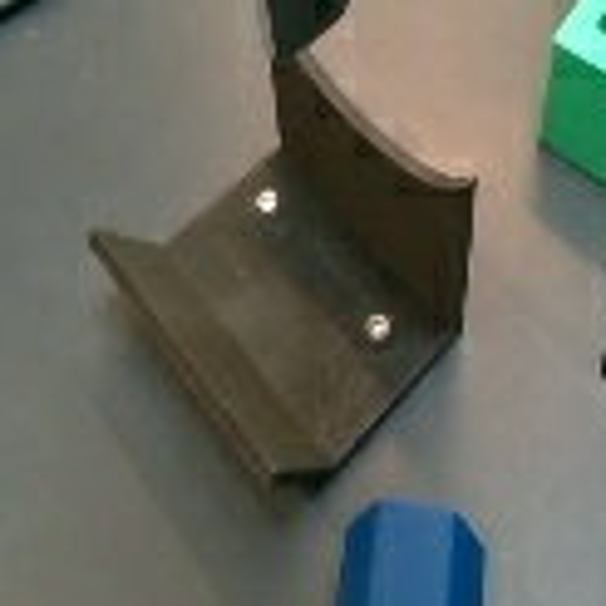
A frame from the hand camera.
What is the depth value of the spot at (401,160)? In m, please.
~0.310 metres
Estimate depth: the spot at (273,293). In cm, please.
~35.1 centimetres
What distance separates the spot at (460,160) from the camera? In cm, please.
~38.7 centimetres
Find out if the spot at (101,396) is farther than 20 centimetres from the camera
Yes
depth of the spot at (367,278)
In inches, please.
~13.7 inches
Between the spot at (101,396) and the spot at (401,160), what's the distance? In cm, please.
~14.9 centimetres
